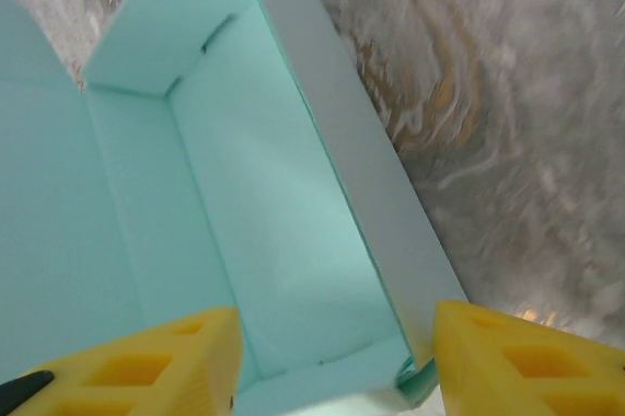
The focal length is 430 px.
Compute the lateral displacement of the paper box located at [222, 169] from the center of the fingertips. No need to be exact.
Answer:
Left 5 centimetres.
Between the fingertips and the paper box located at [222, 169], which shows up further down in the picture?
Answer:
The fingertips.
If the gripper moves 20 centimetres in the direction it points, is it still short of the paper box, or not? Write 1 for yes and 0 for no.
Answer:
0
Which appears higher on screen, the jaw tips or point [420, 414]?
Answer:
The jaw tips.
